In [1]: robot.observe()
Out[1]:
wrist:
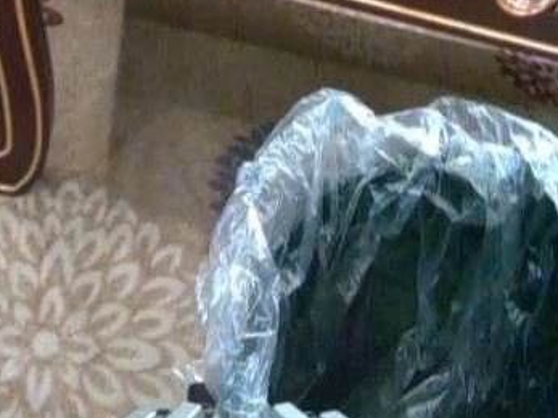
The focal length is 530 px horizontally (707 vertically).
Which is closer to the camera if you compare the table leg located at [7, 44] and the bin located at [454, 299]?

the bin

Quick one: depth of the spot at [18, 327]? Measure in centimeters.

approx. 60.3cm

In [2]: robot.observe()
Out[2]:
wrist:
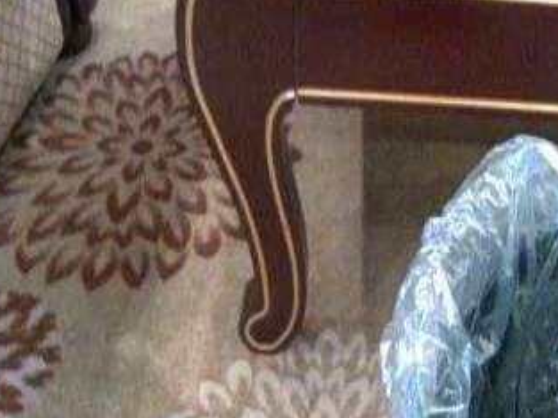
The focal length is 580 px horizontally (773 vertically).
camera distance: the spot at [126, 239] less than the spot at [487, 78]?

nope

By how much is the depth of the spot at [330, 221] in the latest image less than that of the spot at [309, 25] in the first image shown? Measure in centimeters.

27.1cm

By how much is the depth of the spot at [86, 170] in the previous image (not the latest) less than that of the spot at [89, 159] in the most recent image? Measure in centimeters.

35.2cm

